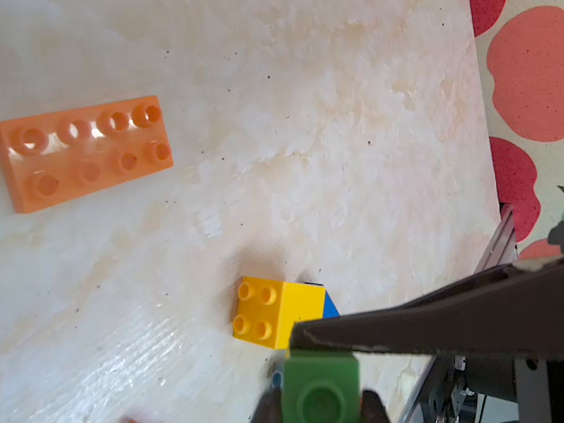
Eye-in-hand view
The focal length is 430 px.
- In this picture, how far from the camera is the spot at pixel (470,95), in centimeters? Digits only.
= 55
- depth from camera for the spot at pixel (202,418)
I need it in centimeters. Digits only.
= 23
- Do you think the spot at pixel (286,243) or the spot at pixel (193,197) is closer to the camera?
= spot at pixel (193,197)
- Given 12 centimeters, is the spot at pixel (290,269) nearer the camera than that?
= no
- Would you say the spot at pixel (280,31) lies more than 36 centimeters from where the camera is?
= no
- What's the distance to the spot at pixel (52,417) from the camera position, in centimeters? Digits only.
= 18
